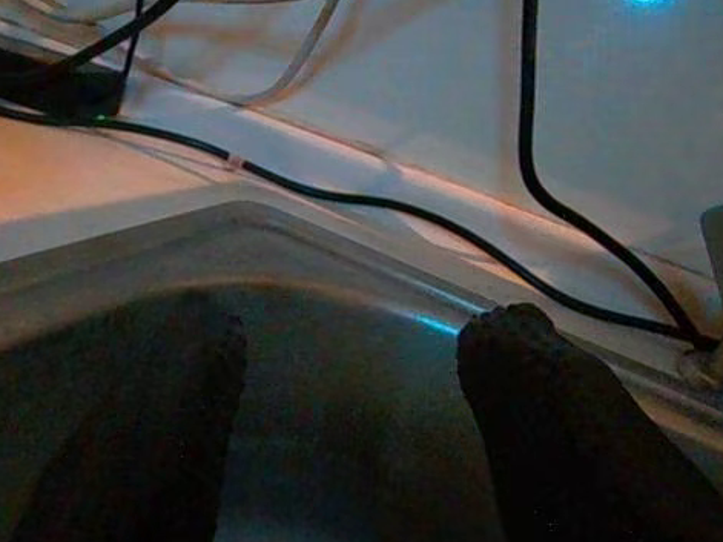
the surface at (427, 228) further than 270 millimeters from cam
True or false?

true

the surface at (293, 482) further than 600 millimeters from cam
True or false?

false

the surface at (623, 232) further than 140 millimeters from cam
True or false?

true

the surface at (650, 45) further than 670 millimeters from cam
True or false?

false

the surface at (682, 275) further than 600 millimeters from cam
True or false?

false

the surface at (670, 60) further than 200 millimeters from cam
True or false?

true

